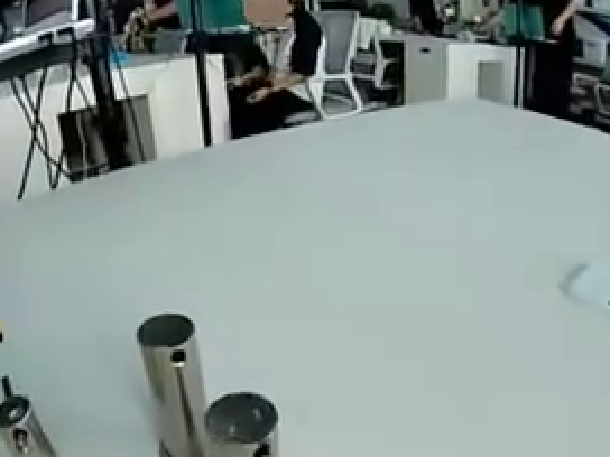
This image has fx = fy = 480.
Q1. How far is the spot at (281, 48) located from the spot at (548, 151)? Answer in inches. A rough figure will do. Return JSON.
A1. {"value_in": 76}

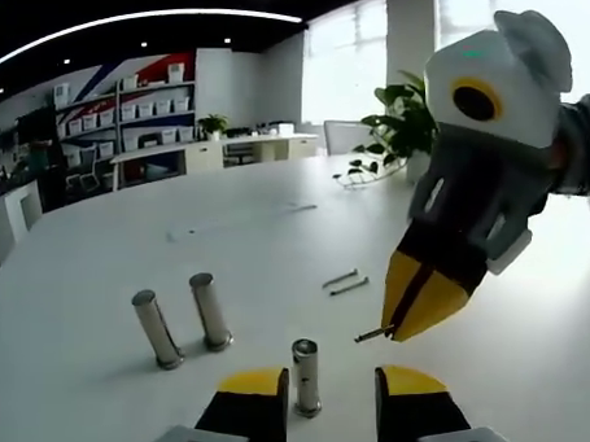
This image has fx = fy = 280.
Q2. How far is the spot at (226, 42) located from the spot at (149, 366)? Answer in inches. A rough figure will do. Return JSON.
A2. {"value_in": 237}

